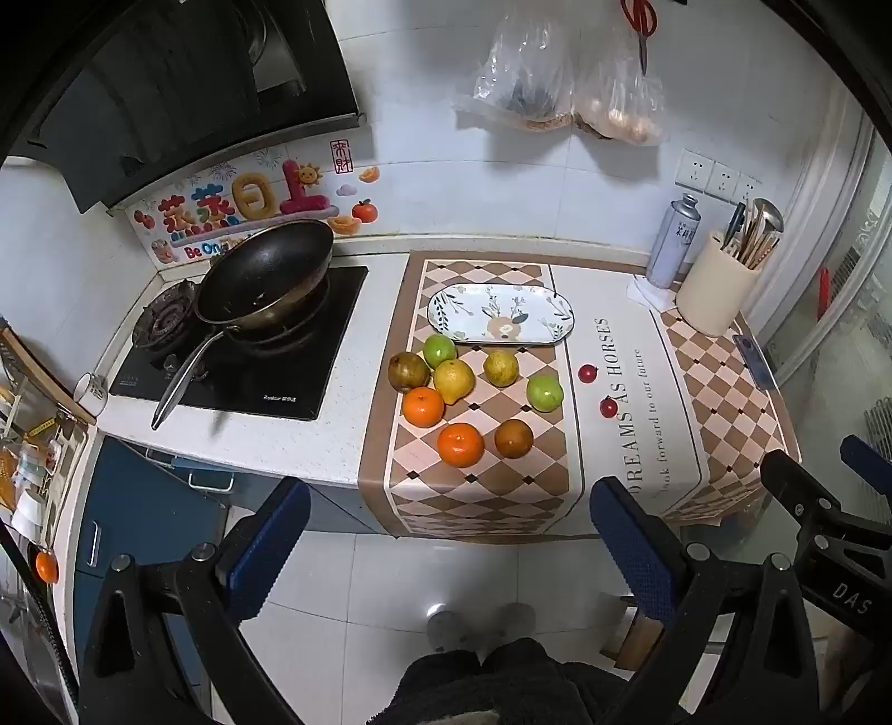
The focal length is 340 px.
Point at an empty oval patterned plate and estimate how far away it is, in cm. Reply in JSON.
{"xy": [552, 329], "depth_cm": 61.5}
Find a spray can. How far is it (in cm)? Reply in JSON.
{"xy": [672, 243], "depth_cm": 60.0}
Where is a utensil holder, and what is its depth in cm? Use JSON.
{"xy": [720, 290], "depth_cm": 52.2}
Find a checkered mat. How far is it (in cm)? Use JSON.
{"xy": [491, 491], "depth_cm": 46.0}
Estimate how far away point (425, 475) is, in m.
0.475
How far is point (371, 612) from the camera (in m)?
0.964
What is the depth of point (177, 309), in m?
0.686
